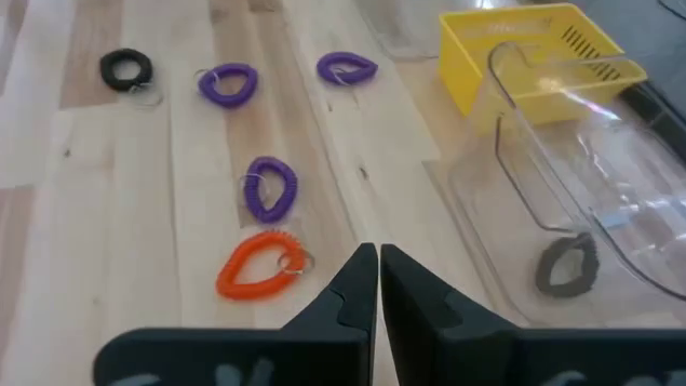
> What's the difference between how far the point at (x=26, y=90) is and how far the point at (x=292, y=228) is from the camera?
Options: 7.8 inches | 3.8 inches | 16.0 inches | 1.9 inches
1.9 inches
> What's the difference between how far the point at (x=365, y=127) is and how far the point at (x=599, y=314) is from the camera?
Options: 5.6 inches | 11.1 inches | 2.9 inches
2.9 inches
> What's the difference between how far the point at (x=542, y=205) is and how far the red-orange keychain at (x=263, y=267) is from the camera?
Options: 0.6 inches | 1.8 inches | 1.1 inches | 0.4 inches
1.8 inches
> What's the difference between how far the point at (x=104, y=117) is and how far the point at (x=79, y=269) is from the camera?
Options: 2.6 inches | 7.7 inches | 3.8 inches | 5.4 inches
2.6 inches
> how far away is the point at (x=542, y=205) from the red-orange keychain at (x=263, y=267)
Options: 6.2 inches | 12.3 inches | 8.7 inches
8.7 inches
